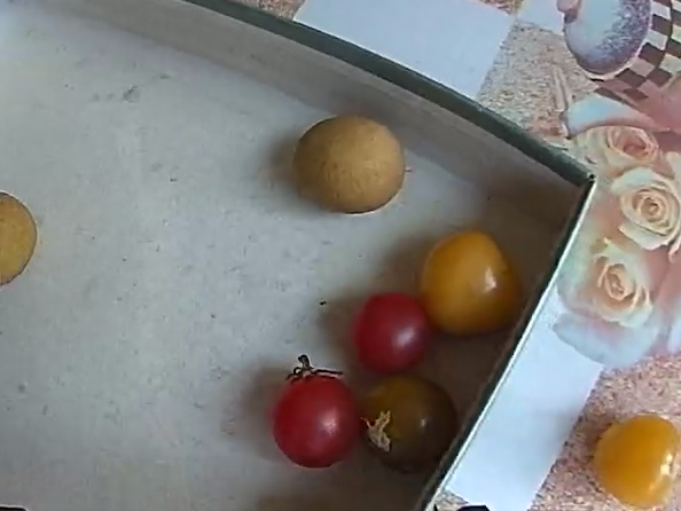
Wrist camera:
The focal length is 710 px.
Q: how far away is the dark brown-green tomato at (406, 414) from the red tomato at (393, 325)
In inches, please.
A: 0.8 inches.
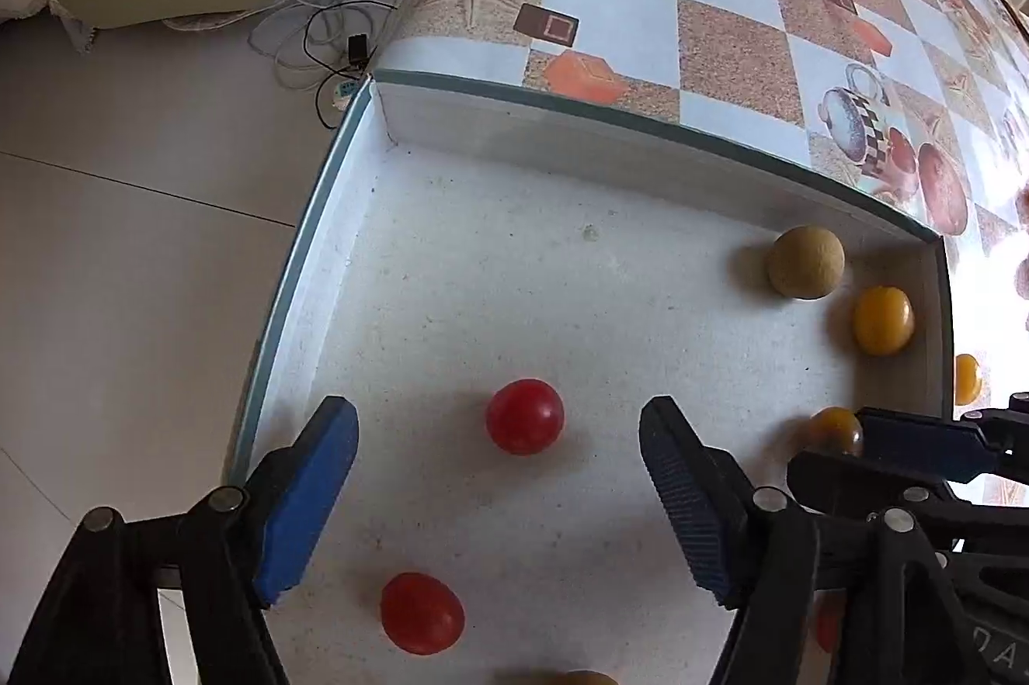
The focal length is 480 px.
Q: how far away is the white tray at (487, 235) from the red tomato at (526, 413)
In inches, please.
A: 2.3 inches.
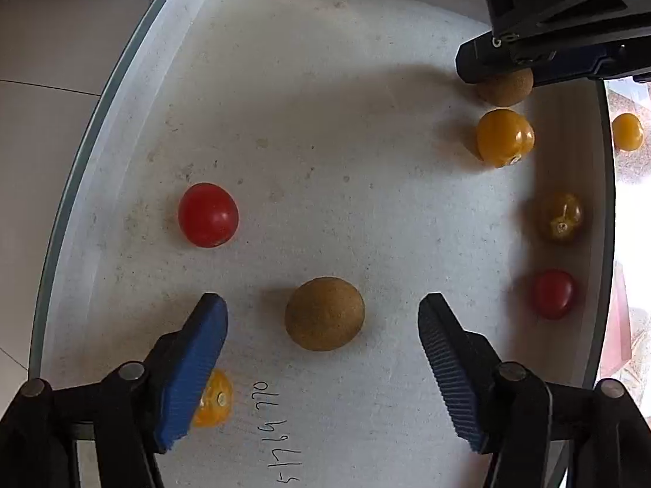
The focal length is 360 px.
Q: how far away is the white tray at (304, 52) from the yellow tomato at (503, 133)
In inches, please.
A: 3.8 inches.
